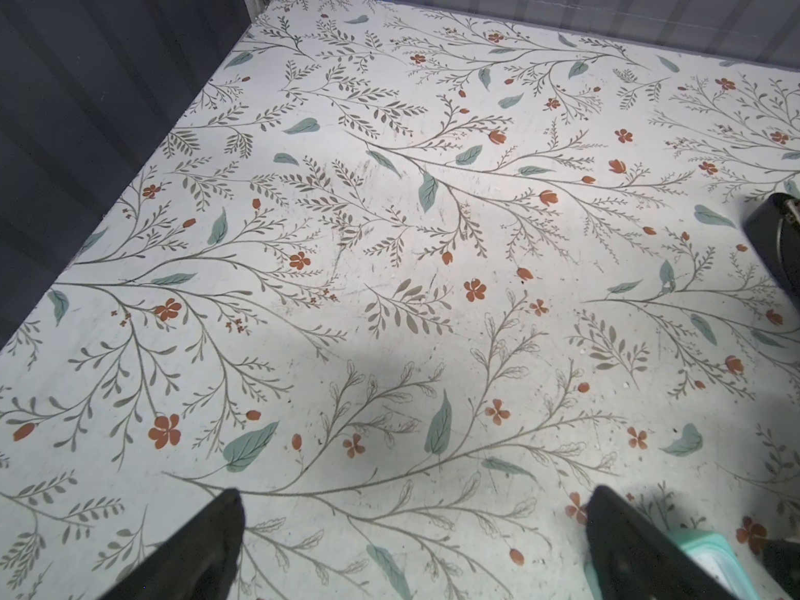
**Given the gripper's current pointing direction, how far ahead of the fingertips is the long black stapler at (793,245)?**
172 mm forward.

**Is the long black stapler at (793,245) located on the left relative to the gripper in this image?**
no

